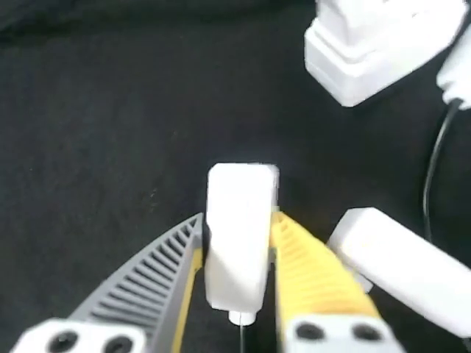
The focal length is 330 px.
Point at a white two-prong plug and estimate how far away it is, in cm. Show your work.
Pixel: (235, 243)
Opposite edges: (209, 241), (268, 245)
Span in the image = √((268 − 209)² + (245 − 241)²) = 59 px
Actual span ≈ 2.0 cm
Depth = focal length × actual span ÷ span in the image = 330 × 2.0 ÷ 59 = 11.2 cm
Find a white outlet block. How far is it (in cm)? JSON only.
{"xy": [368, 51], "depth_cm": 10.7}
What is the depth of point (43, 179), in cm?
13.2
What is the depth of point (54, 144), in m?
0.132
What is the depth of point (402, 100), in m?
0.132
